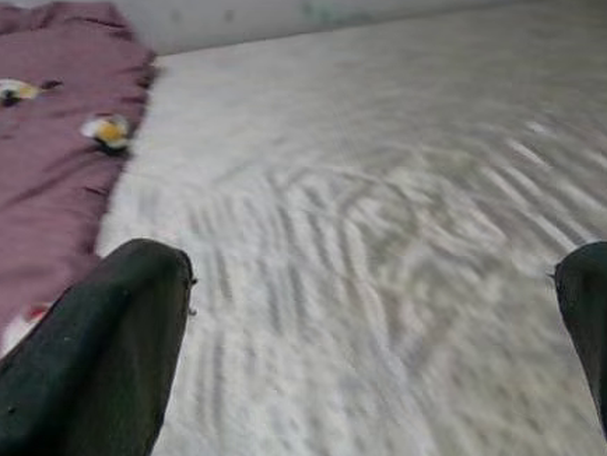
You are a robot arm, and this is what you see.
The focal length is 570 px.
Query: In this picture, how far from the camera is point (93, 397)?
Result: 6.6cm
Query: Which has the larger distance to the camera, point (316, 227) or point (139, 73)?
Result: point (139, 73)
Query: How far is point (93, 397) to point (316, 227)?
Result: 55.8cm
